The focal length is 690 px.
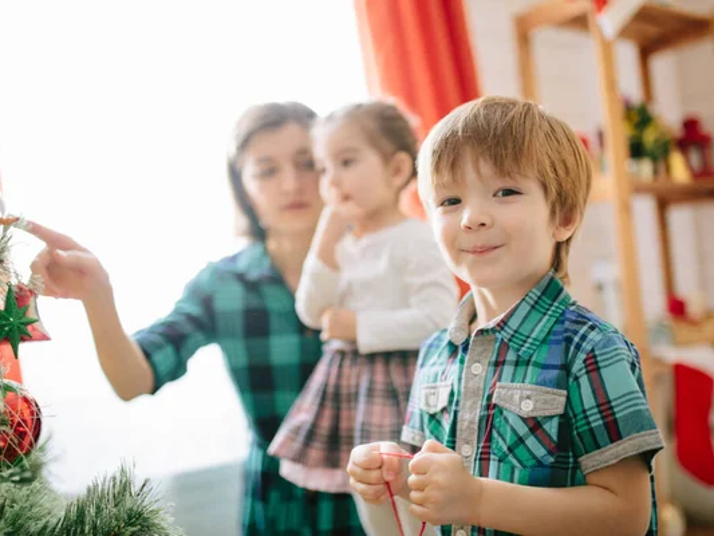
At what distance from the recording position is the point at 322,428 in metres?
1.09

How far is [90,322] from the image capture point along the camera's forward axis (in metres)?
1.03

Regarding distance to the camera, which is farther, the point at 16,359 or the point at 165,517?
the point at 16,359

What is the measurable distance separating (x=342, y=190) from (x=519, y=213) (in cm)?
41

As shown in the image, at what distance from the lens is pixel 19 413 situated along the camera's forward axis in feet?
2.51

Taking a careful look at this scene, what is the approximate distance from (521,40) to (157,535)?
1854mm

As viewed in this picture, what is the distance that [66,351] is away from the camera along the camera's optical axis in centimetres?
134

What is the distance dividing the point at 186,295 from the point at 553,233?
69 cm

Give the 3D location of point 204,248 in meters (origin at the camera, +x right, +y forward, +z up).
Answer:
(-0.32, 1.44, 0.04)

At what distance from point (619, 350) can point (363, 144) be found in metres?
0.54

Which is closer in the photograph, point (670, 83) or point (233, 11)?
point (233, 11)

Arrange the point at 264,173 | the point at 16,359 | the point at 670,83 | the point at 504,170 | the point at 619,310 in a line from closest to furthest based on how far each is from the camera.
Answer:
the point at 504,170 → the point at 16,359 → the point at 264,173 → the point at 619,310 → the point at 670,83

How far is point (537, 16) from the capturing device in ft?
6.80

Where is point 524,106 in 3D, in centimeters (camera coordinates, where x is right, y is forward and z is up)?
(20, 81, 19)

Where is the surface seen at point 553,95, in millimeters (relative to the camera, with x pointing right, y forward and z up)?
(708, 2473, 619)

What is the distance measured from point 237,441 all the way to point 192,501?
0.16m

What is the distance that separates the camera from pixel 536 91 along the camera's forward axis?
2.13m

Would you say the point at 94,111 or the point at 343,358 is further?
the point at 94,111

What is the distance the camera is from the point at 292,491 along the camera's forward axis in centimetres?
118

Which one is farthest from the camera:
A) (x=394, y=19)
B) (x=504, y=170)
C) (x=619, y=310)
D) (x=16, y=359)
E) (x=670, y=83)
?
(x=670, y=83)

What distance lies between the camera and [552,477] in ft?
2.47

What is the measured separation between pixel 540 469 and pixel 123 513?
46 cm

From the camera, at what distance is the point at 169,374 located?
117cm
